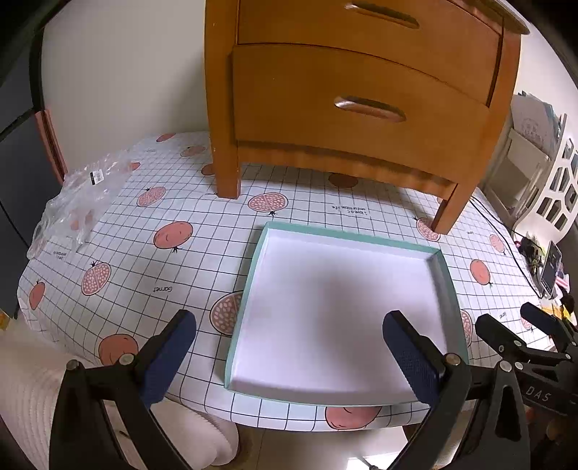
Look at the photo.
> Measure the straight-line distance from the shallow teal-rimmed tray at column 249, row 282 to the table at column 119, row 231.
29.2cm.
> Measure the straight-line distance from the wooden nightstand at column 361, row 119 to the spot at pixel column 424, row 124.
9.5cm.
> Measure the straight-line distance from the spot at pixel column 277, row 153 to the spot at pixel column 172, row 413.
37.5cm.
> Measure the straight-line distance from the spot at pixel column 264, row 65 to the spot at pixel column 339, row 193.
28.7cm.
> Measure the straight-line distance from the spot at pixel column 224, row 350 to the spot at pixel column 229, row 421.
8.3cm.
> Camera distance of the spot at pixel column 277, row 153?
32.1cm.
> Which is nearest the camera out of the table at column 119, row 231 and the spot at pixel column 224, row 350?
The spot at pixel column 224, row 350.
